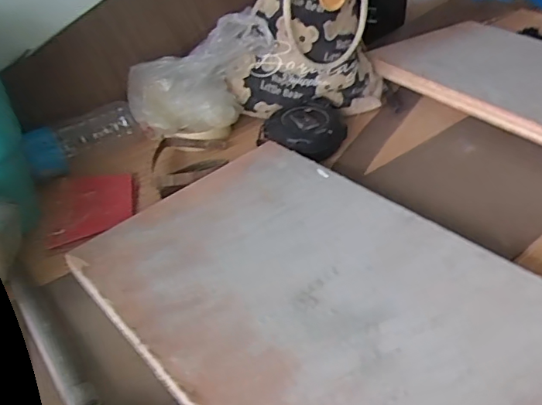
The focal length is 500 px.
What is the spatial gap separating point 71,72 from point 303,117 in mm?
281

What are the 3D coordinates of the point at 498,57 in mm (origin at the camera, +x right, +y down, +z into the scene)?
(301, -192, 667)

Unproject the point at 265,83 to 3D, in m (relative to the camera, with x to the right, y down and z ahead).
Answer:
(-0.006, -0.143, 0.601)

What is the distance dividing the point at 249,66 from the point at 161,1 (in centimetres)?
13.5

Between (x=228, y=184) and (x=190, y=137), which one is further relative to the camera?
(x=190, y=137)

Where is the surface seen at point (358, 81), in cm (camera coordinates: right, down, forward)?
(10.9, -15.0, 62.5)

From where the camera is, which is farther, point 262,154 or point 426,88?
point 426,88

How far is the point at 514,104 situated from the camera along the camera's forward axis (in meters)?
0.56

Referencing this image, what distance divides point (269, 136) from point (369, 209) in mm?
179

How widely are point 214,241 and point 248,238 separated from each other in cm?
3.1

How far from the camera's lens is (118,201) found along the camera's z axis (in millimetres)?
540

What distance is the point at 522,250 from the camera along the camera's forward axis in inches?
17.52

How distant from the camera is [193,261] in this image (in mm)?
435

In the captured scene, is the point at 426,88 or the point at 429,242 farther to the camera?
the point at 426,88

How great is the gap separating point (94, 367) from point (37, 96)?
13.99 inches

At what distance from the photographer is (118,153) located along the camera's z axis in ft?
2.05

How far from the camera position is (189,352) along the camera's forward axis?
1.189ft

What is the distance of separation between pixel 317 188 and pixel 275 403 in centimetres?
23.0

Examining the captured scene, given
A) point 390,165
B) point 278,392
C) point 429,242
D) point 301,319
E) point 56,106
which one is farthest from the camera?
point 56,106

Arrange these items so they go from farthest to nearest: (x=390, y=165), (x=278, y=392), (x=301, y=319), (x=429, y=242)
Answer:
(x=390, y=165) → (x=429, y=242) → (x=301, y=319) → (x=278, y=392)

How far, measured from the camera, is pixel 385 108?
65.7cm

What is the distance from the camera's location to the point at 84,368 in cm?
37.7

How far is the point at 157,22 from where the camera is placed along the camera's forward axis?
614 millimetres
